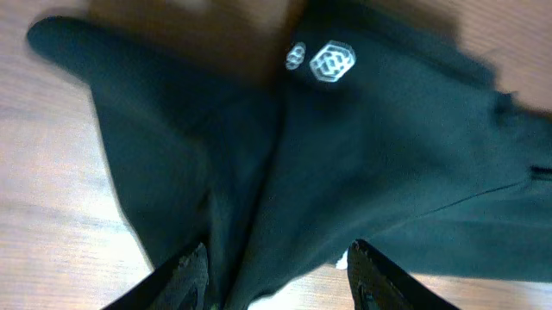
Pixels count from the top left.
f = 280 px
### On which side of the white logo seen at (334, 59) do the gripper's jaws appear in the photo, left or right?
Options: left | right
left

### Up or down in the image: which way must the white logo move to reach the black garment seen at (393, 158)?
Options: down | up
down

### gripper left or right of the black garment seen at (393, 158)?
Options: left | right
left

